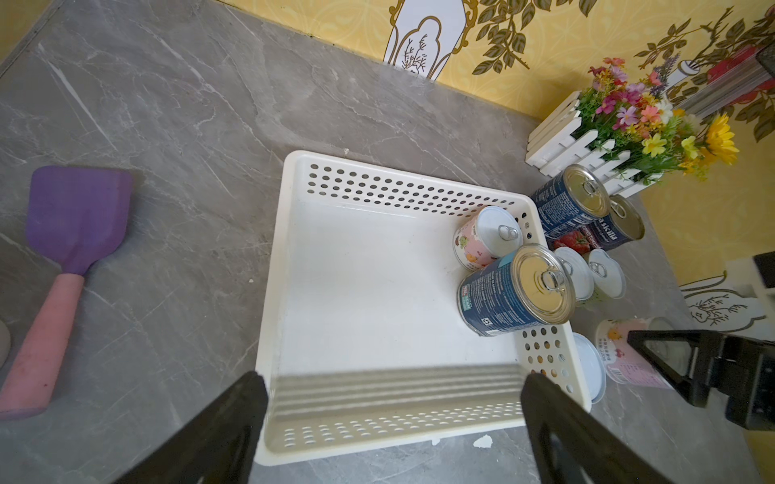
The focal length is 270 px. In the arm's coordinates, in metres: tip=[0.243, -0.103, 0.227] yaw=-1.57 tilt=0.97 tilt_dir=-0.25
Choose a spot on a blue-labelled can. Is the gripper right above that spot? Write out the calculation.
Blue-labelled can: at (518, 295)
Going straight down, the gripper lands at: (316, 380)
Error right in the picture ≈ 0.187 m
Error up in the picture ≈ 0.075 m
Picture right, in the arm's axes = (cos(yaw), sin(yaw)) = (cos(-1.57), sin(-1.57)) = (0.001, -1.000)
Picture up, in the arm's axes = (-sin(yaw), cos(yaw)) = (1.000, 0.001)
Move = error right × picture right + error up × picture up = 0.187 × (0.001, -1.000) + 0.075 × (1.000, 0.001) = (0.075, -0.187) m
Goal = tip + move = (0.243, -0.103) + (0.075, -0.187) = (0.318, -0.290) m
Length of the move = √(0.075² + (-0.187)²) = 0.201 m
Lined up (within 0.02 m)? 0.201 ≥ 0.02, so no
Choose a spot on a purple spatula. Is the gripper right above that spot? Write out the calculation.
Purple spatula: at (79, 199)
Going straight down, the gripper lands at: (316, 380)
Error right in the picture ≈ -0.247 m
Error up in the picture ≈ 0.149 m
Picture right, in the arm's axes = (cos(yaw), sin(yaw)) = (cos(-1.57), sin(-1.57)) = (0.001, -1.000)
Picture up, in the arm's axes = (-sin(yaw), cos(yaw)) = (1.000, 0.001)
Move = error right × picture right + error up × picture up = -0.247 × (0.001, -1.000) + 0.149 × (1.000, 0.001) = (0.149, 0.247) m
Goal = tip + move = (0.243, -0.103) + (0.149, 0.247) = (0.392, 0.144) m
Length of the move = √(0.149² + 0.247²) = 0.288 m
Lined up (within 0.02 m)? 0.288 ≥ 0.02, so no
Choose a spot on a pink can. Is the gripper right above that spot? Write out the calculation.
Pink can: at (488, 237)
Going straight down, the gripper lands at: (316, 380)
Error right in the picture ≈ 0.201 m
Error up in the picture ≈ 0.161 m
Picture right, in the arm's axes = (cos(yaw), sin(yaw)) = (cos(-1.57), sin(-1.57)) = (0.001, -1.000)
Picture up, in the arm's axes = (-sin(yaw), cos(yaw)) = (1.000, 0.001)
Move = error right × picture right + error up × picture up = 0.201 × (0.001, -1.000) + 0.161 × (1.000, 0.001) = (0.161, -0.201) m
Goal = tip + move = (0.243, -0.103) + (0.161, -0.201) = (0.404, -0.304) m
Length of the move = √(0.161² + (-0.201)²) = 0.258 m
Lined up (within 0.02 m)? 0.258 ≥ 0.02, so no
